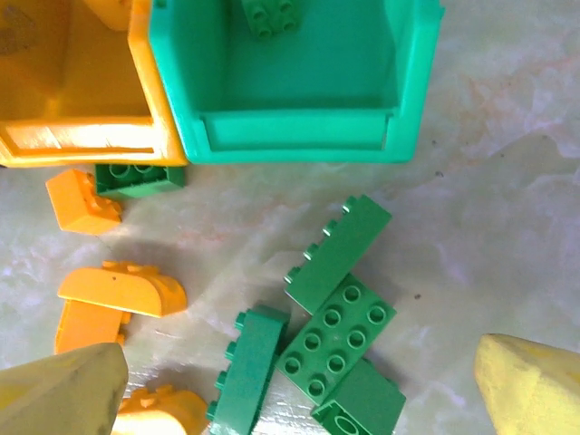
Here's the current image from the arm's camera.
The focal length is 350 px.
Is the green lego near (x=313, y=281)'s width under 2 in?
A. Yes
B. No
A
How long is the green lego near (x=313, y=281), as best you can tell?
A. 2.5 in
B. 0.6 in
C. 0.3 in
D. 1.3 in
A
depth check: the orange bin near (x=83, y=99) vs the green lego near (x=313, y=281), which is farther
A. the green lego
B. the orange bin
B
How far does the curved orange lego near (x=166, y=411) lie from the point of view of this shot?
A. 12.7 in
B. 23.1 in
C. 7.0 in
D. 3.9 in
C
